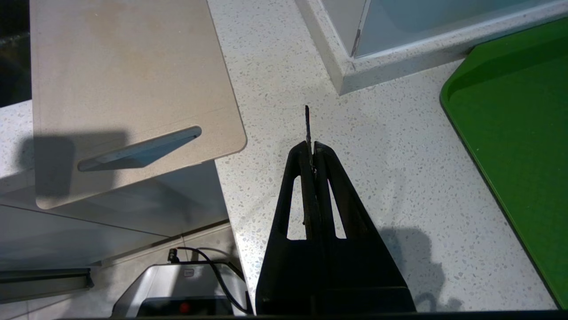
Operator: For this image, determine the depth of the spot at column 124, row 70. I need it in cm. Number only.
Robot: 35
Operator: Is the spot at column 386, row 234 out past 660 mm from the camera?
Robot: no
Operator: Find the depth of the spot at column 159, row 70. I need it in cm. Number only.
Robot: 35
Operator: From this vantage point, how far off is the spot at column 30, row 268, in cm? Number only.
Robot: 80
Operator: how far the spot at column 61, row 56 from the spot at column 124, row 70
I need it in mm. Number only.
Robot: 88
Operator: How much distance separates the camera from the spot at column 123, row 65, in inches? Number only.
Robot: 14
